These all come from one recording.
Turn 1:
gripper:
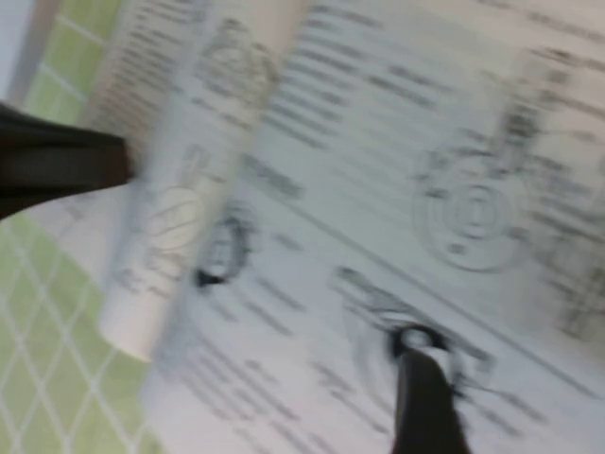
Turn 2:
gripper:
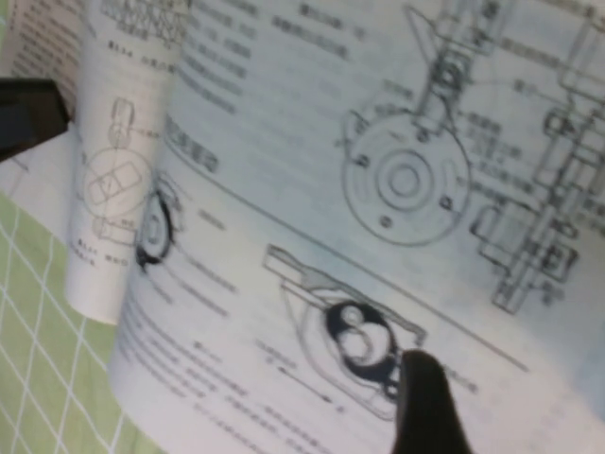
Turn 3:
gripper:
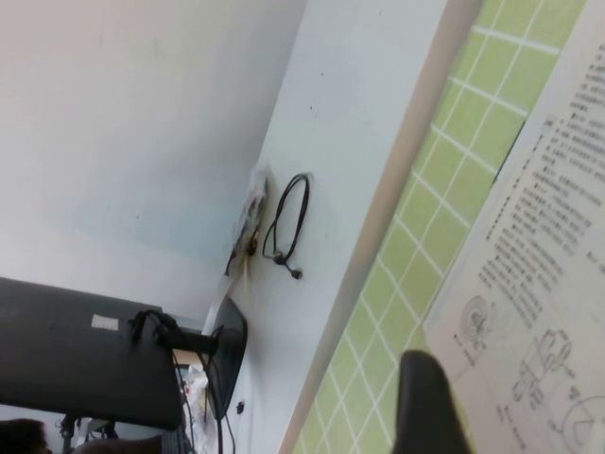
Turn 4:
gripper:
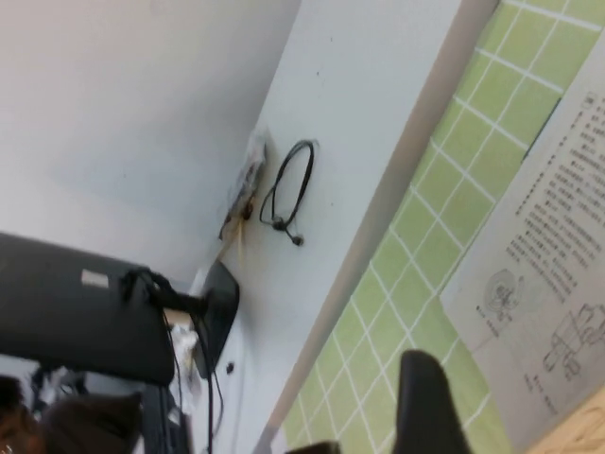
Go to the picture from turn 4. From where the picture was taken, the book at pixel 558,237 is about 302 mm away.
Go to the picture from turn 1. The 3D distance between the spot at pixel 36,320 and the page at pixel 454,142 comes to 315 mm.
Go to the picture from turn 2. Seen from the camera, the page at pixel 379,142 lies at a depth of 142 mm.
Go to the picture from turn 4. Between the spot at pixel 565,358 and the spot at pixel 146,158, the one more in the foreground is the spot at pixel 565,358.
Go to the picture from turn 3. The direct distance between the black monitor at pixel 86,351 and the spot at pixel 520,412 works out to 751 mm.
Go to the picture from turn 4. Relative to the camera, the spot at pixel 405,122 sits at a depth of 563 mm.
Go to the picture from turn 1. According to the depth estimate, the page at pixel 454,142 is 163 mm from the camera.
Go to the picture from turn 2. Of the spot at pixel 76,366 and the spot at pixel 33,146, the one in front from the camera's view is the spot at pixel 33,146.
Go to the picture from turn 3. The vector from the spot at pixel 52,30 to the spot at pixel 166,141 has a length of 383 mm.
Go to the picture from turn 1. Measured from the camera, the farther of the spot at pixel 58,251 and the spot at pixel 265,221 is the spot at pixel 58,251.
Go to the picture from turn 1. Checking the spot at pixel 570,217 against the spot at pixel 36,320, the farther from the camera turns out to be the spot at pixel 36,320.
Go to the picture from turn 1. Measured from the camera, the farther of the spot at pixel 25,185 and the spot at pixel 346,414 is the spot at pixel 25,185.
